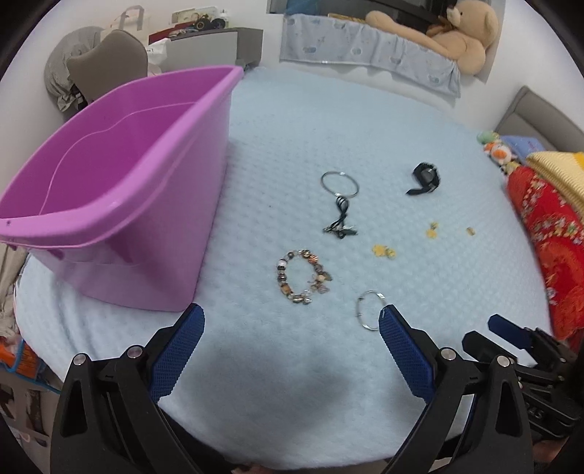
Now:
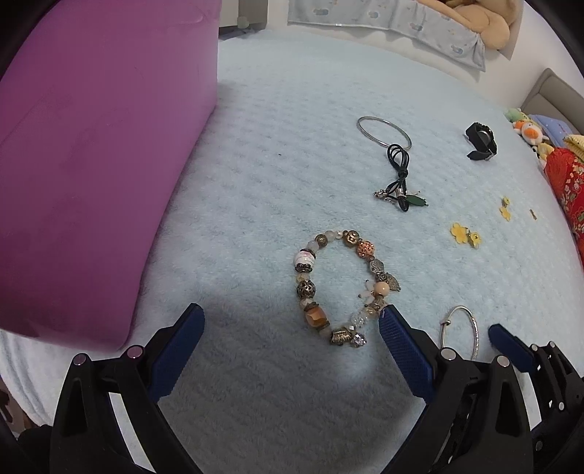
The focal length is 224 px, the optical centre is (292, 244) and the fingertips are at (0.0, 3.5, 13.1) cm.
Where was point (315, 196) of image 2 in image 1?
[288, 231]
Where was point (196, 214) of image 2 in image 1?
[224, 241]
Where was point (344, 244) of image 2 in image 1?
[302, 257]
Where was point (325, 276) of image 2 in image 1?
[291, 272]
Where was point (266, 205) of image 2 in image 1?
[262, 237]
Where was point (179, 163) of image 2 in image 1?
[212, 211]
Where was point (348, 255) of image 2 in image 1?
[304, 262]
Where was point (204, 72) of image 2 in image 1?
[219, 145]
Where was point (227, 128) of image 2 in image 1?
[237, 184]
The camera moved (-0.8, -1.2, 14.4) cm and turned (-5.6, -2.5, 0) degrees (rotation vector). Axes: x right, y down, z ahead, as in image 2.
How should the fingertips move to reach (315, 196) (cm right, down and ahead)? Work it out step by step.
Same point in image 1: (288, 231)
Lens distortion: small
With the camera's turn undone = (288, 231) rotated by (5.6, 2.5, 0) degrees = (298, 209)
Disparity in x = 298 − 315 = -17 px
Pixels from centre = 298 − 292 = 6 px
Depth = (focal length × move right − pixels from centre × move ahead) / disparity = (224 × (-0.8) − 6 × 14.4) / (-17) = (-179.2 − 86.4) / (-17) = -265.6 / (-17) = 15.6 cm
Right of the camera = (x − centre x) × depth / focal length = (315 − 292) × 15.6 / 224 = 1.6 cm
Down from the camera = (y − centre y) × depth / focal length = (196 − 244) × 15.6 / 224 = -3.3 cm
Offset = (right, down, depth) − fingertips = (1.6, -3.3, 15.6) − (0.0, 3.5, 13.1) = (1.6, -6.8, 2.5) cm
If I closed now, would that point be between the fingertips? no
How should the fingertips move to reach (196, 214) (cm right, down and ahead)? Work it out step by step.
Same point in image 1: (224, 241)
Lens distortion: too large to triangulate
Depth ≈ 14.8 cm
Right of the camera ≈ -6.8 cm
Down from the camera ≈ -2.1 cm
Offset = (right, down, depth) − fingertips = (-6.8, -2.1, 14.8) − (0.0, 3.5, 13.1) = (-6.8, -5.6, 1.7) cm
If I closed now, would that point be between the fingertips? no
